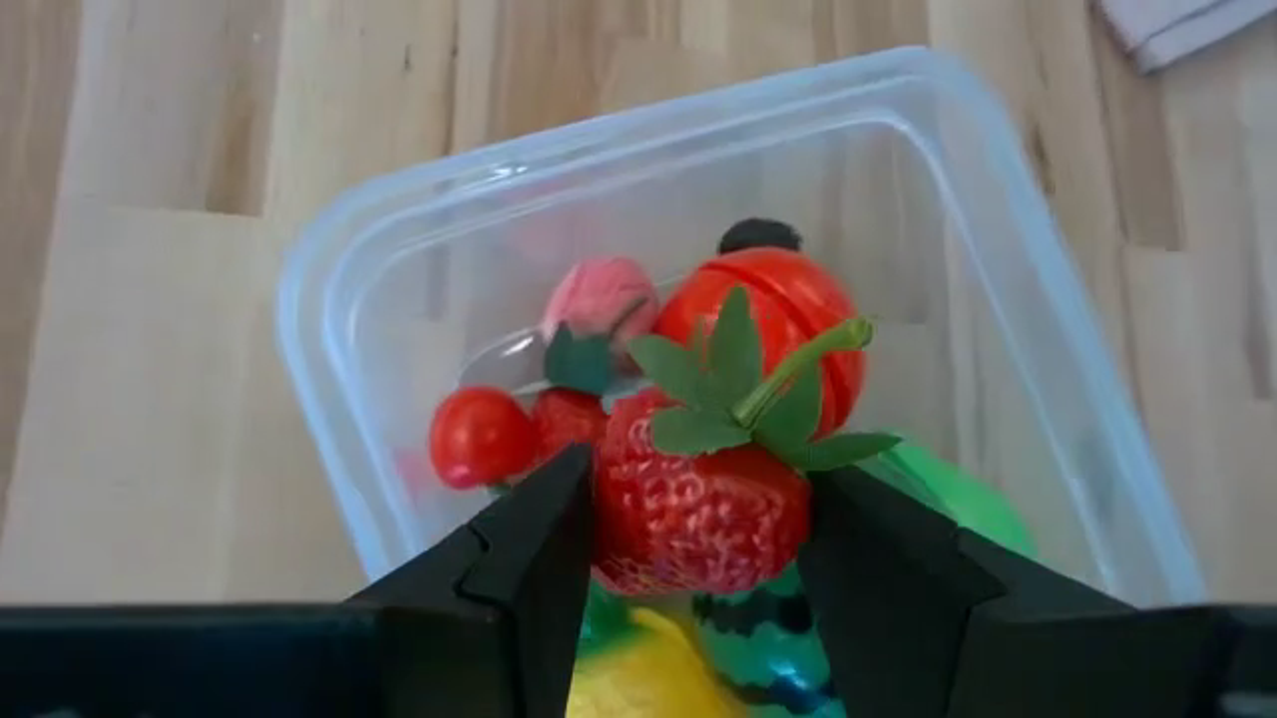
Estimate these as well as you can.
**Question:** For a vector drawn from the red tomato seen at (x=481, y=427) to the red toy strawberry seen at (x=707, y=451) in image coordinates, does its horizontal component point left or right?
**Answer:** right

**Question:** If the arm is centered on the red tomato seen at (x=481, y=427) and needs to be centered on the red toy strawberry seen at (x=707, y=451), does it move right or left in the camera view?
**Answer:** right

**Question:** Of the red tomato seen at (x=481, y=427) and the tupperware, is the tupperware the one that isn't nearer the camera?
**Answer:** yes

**Question:** Were both items moved onto the same ray from the camera without changing their distances, which would be the occluder, the red toy strawberry seen at (x=707, y=451) or the tupperware?
**Answer:** the red toy strawberry

**Question:** Would a student be correct in claiming the camera is closer to the red tomato seen at (x=481, y=427) than to the red toy strawberry seen at (x=707, y=451)?
**Answer:** no

